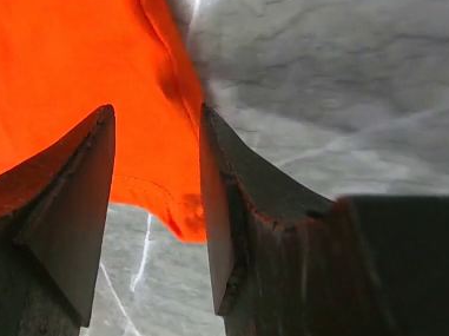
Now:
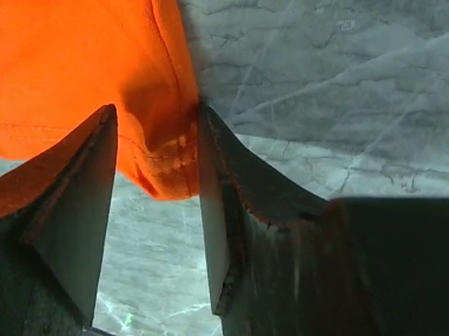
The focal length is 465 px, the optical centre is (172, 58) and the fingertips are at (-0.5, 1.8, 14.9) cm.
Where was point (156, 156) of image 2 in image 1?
[181, 202]
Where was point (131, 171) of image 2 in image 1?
[163, 215]
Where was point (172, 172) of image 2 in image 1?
[195, 218]
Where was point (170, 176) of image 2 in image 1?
[193, 221]
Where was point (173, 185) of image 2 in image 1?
[196, 229]
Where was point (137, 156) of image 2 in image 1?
[168, 202]
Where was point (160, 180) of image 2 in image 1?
[186, 224]
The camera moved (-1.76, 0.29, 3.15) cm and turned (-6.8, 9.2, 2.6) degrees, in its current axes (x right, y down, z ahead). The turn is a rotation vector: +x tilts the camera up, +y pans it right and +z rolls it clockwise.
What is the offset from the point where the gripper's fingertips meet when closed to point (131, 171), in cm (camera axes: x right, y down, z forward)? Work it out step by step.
In image 1: (163, 215)
Lens distortion: small
Without the rotation = (163, 215) rotated by (6.8, -9.2, -2.6) degrees = (95, 159)
Disparity in x = 95 - 131 = -36 px
Pixels from centre = 95 - 172 = -77 px
Depth = (focal length * move right - pixels from centre * move ahead) / disparity = (465 * (-1.76) - (-77) * 3.15) / (-36) = (-818.4 - (-242.55)) / (-36) = -575.85 / (-36) = 16.0 cm
Right of the camera = (x - centre x) * depth / focal length = (131 - 172) * 16.0 / 465 = -1.4 cm
Down from the camera = (y - centre y) * depth / focal length = (171 - 58) * 16.0 / 465 = 3.9 cm
Offset = (right, down, depth) - fingertips = (-1.4, 3.9, 16.0) - (-0.5, 1.8, 14.9) = (-0.9, 2.1, 1.1) cm
If I closed now, would that point be between the fingertips? no
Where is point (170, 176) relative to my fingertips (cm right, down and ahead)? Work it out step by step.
In image 1: (193, 221)
Lens distortion: small
Without the rotation = (193, 221) rotated by (6.8, -9.2, -2.6) degrees = (125, 162)
Disparity in x = 125 - 170 = -45 px
Pixels from centre = 125 - 172 = -47 px
Depth = (focal length * move right - pixels from centre * move ahead) / disparity = (465 * (-1.76) - (-47) * 3.15) / (-45) = (-818.4 - (-148.05)) / (-45) = -670.35 / (-45) = 14.9 cm
Right of the camera = (x - centre x) * depth / focal length = (170 - 172) * 14.9 / 465 = -0.1 cm
Down from the camera = (y - centre y) * depth / focal length = (176 - 58) * 14.9 / 465 = 3.8 cm
Offset = (right, down, depth) - fingertips = (-0.1, 3.8, 14.9) - (-0.5, 1.8, 14.9) = (0.4, 2.0, 0.0) cm
If I closed now, would that point be between the fingertips? maybe
